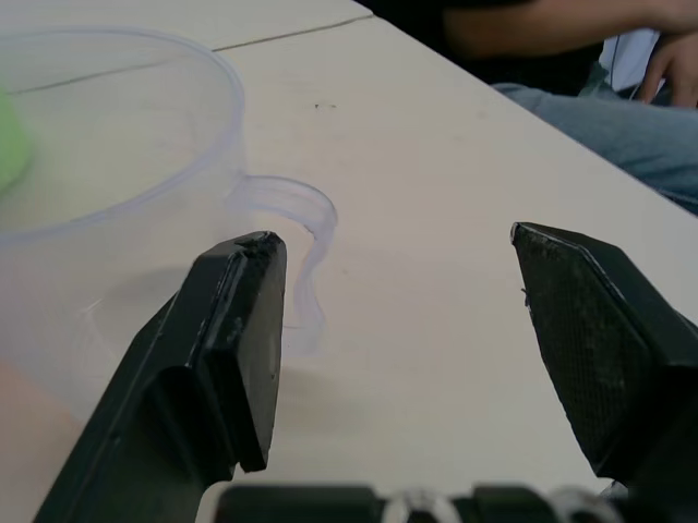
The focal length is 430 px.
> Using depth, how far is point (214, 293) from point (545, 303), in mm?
62 mm
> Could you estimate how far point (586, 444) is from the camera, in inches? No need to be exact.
3 in
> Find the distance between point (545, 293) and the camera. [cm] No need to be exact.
8 cm
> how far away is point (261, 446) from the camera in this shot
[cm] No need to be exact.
7 cm
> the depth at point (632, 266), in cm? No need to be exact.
7 cm
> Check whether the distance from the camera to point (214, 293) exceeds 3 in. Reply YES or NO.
NO
